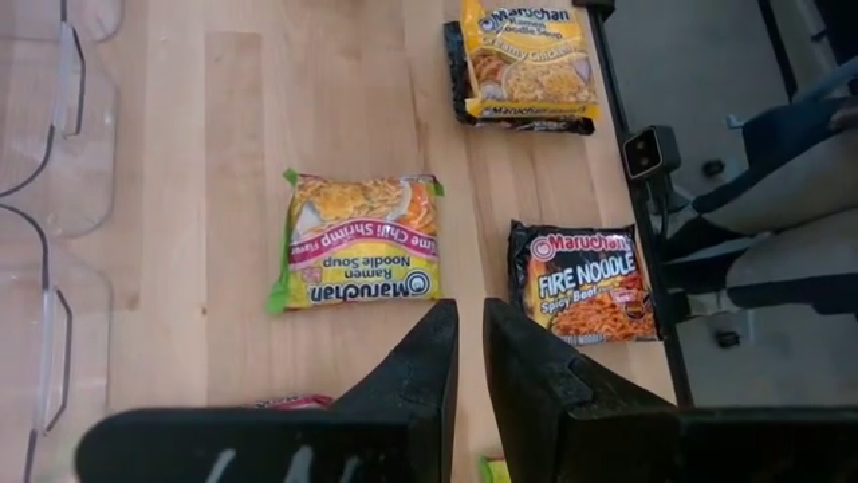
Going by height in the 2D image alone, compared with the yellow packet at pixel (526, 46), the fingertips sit lower.
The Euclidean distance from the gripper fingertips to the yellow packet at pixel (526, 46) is 35.6 cm.
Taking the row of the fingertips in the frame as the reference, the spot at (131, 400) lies below it.
